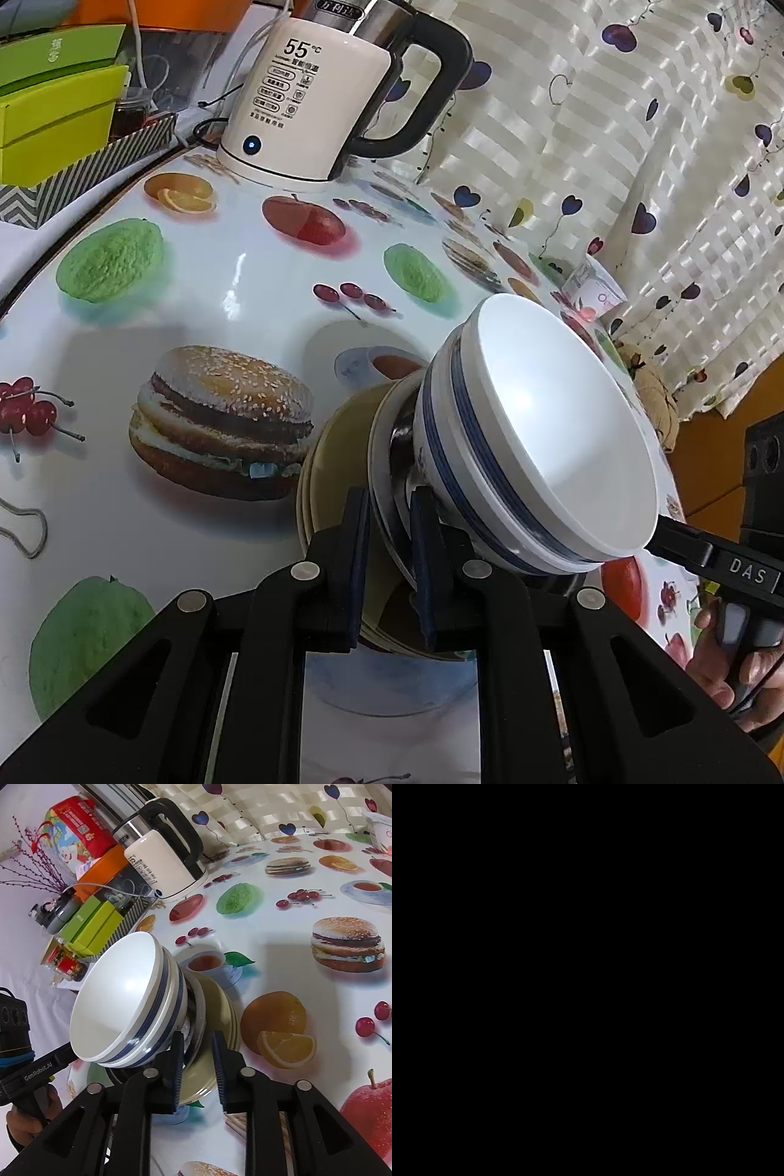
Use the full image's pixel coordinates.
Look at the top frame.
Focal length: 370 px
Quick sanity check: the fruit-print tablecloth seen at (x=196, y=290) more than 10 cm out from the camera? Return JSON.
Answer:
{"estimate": true}
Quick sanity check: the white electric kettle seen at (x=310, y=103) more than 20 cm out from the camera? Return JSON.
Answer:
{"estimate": true}
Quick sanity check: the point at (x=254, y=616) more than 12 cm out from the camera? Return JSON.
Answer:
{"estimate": false}
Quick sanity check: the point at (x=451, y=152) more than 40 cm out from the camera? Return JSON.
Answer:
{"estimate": true}
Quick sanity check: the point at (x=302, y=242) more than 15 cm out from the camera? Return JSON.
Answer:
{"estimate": true}
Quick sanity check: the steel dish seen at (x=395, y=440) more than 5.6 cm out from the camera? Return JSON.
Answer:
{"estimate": true}
